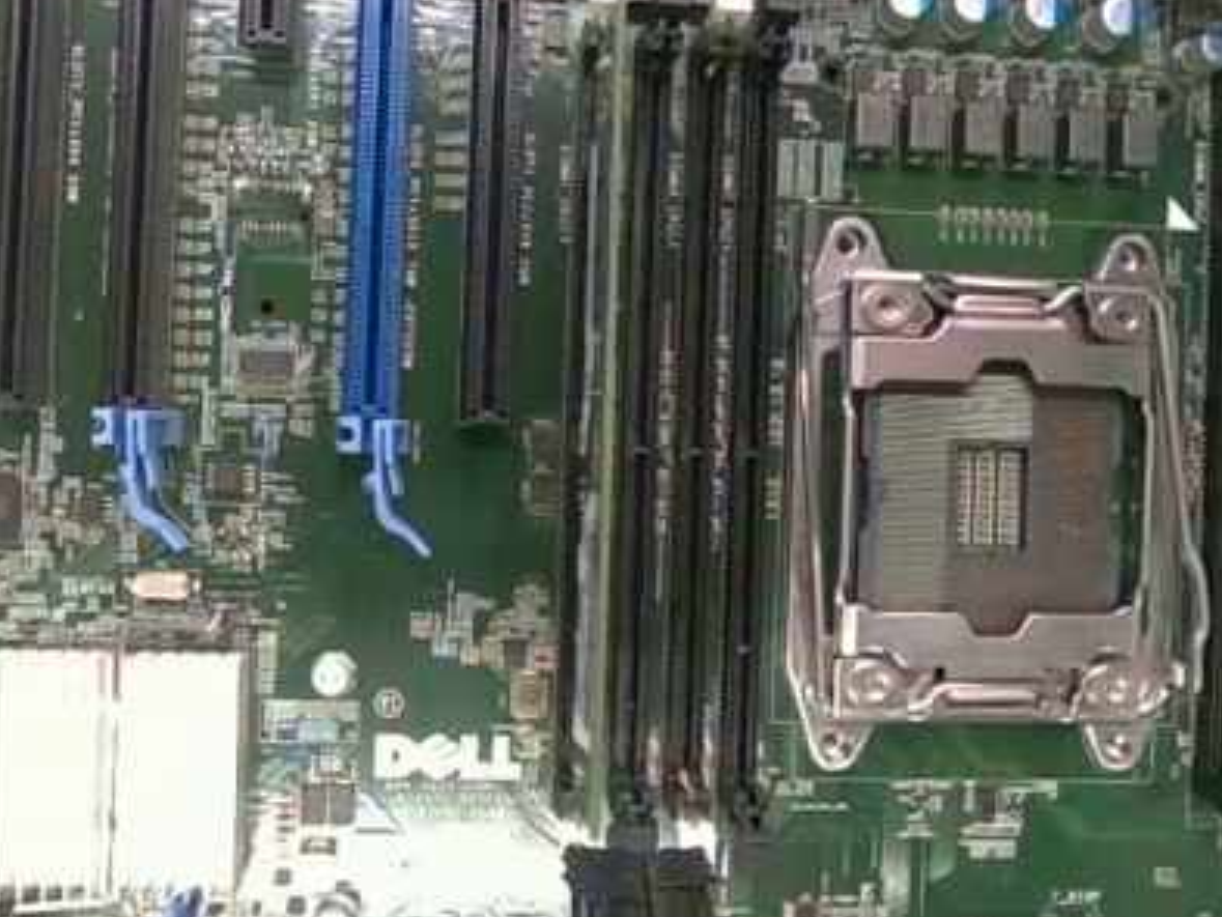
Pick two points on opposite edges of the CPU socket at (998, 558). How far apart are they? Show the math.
Physical span ≈ 8.4 cm
Opposite edges: (998, 278), (998, 719)
Span in the image = 719 − 278 = 441 px
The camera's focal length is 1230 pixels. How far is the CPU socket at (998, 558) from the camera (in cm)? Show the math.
Depth = focal length × physical span ÷ span in the image = 1230 × 8.4 ÷ 441 = 23.4 cm
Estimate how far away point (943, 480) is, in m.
0.233
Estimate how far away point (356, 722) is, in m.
0.224
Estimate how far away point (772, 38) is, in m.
0.219
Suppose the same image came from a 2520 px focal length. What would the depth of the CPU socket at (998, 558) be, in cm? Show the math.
Depth = focal length × physical span ÷ span in the image = 2520 × 8.4 ÷ 441 = 48.0 cm
